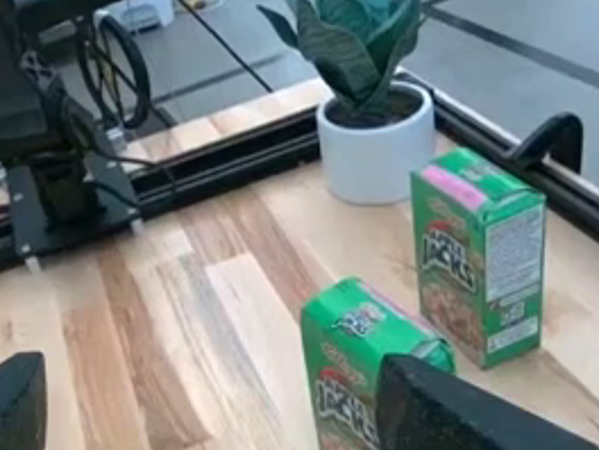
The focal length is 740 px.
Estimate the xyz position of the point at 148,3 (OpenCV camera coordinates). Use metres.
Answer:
(-0.817, -1.194, 3.945)

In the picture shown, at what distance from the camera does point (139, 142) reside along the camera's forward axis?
2.863 ft

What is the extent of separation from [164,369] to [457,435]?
1.587ft

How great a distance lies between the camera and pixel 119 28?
1534 mm

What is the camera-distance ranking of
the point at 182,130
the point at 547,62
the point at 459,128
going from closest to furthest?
the point at 459,128
the point at 182,130
the point at 547,62

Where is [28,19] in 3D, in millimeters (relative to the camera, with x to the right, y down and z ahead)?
(-397, -304, 1041)

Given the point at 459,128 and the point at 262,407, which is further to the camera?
the point at 459,128

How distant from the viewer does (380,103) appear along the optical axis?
2.212 feet

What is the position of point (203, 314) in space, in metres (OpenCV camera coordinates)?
(-0.080, 0.073, 0.599)

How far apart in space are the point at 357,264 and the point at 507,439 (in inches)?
21.41

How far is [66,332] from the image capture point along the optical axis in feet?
1.973

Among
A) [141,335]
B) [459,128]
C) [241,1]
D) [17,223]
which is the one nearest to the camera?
[141,335]

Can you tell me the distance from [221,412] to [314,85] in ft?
1.685

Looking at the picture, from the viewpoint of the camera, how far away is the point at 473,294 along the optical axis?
0.484 meters

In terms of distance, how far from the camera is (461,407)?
0.090 m

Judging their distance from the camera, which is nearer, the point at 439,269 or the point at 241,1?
the point at 439,269

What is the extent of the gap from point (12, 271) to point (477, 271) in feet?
1.462

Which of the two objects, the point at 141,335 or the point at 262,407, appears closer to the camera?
the point at 262,407

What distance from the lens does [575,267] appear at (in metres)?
0.584

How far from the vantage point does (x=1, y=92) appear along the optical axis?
601mm

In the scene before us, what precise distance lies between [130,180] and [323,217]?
0.216 meters

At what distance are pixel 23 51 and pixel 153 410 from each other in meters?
0.324

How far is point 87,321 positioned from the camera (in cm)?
61.0
